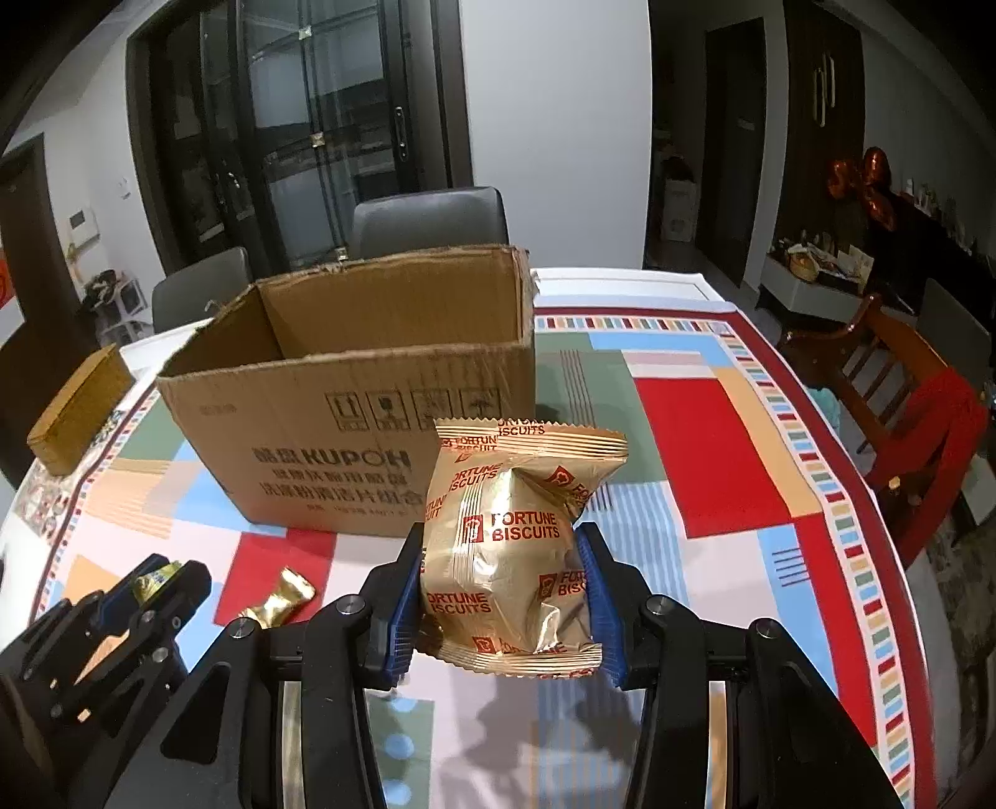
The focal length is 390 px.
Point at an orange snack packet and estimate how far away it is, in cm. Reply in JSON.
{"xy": [503, 577], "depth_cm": 8.6}
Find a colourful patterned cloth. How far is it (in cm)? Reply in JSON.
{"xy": [741, 509], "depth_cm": 25.3}
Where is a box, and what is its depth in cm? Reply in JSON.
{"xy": [309, 394], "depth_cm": 16.3}
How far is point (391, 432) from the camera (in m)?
0.178
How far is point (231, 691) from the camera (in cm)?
4.4
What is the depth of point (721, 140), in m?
2.006
